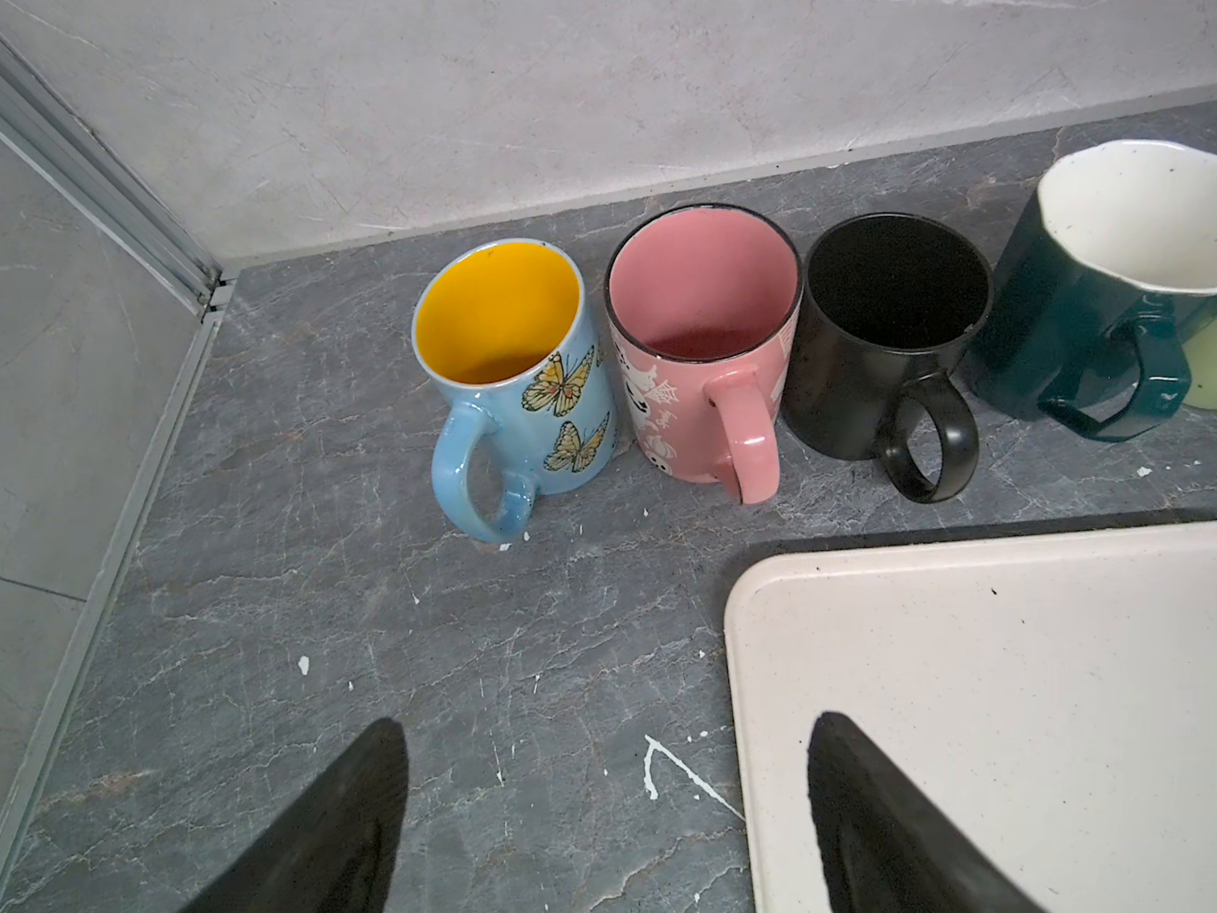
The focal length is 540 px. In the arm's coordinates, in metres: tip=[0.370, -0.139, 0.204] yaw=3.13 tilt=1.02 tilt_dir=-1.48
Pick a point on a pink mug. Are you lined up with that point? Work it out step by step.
Pink mug: at (701, 289)
Going straight down, the gripper lands at: (665, 786)
Gap right in the image ≈ 0.037 m
Gap up in the image ≈ 0.206 m
Image right, in the arm's axes = (cos(yaw), sin(yaw)) = (cos(3.13), sin(3.13)) = (-1.000, 0.012)
Image up, in the arm's axes = (-sin(yaw), cos(yaw)) = (-0.012, -1.000)
Move = gap right × image right + gap up × image up = 0.037 × (-1.000, 0.012) + 0.206 × (-0.012, -1.000) = (-0.039, -0.206) m
New position = tip + move = (0.370, -0.139) + (-0.039, -0.206) = (0.331, -0.345) m
Distance to move = √((-0.039)² + (-0.206)²) = 0.210 m
Lined up (within 0.02 m)? 0.210 ≥ 0.02, so no
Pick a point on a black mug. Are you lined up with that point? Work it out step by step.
Black mug: at (899, 279)
Going straight down, the gripper lands at: (665, 786)
Gap right in the image ≈ 0.139 m
Gap up in the image ≈ 0.209 m
Image right, in the arm's axes = (cos(yaw), sin(yaw)) = (cos(3.13), sin(3.13)) = (-1.000, 0.012)
Image up, in the arm's axes = (-sin(yaw), cos(yaw)) = (-0.012, -1.000)
Move = gap right × image right + gap up × image up = 0.139 × (-1.000, 0.012) + 0.209 × (-0.012, -1.000) = (-0.142, -0.207) m
New position = tip + move = (0.370, -0.139) + (-0.142, -0.207) = (0.228, -0.346) m
Distance to move = √((-0.142)² + (-0.207)²) = 0.251 m
Lined up (within 0.02 m)? 0.251 ≥ 0.02, so no
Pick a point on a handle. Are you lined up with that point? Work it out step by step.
Handle: at (931, 389)
Going straight down, the gripper lands at: (665, 786)
Gap right in the image ≈ 0.129 m
Gap up in the image ≈ 0.138 m
Image right, in the arm's axes = (cos(yaw), sin(yaw)) = (cos(3.13), sin(3.13)) = (-1.000, 0.012)
Image up, in the arm's axes = (-sin(yaw), cos(yaw)) = (-0.012, -1.000)
Move = gap right × image right + gap up × image up = 0.129 × (-1.000, 0.012) + 0.138 × (-0.012, -1.000) = (-0.131, -0.136) m
New position = tip + move = (0.370, -0.139) + (-0.131, -0.136) = (0.239, -0.275) m
Distance to move = √((-0.131)² + (-0.136)²) = 0.189 m
Lined up (within 0.02 m)? 0.189 ≥ 0.02, so no
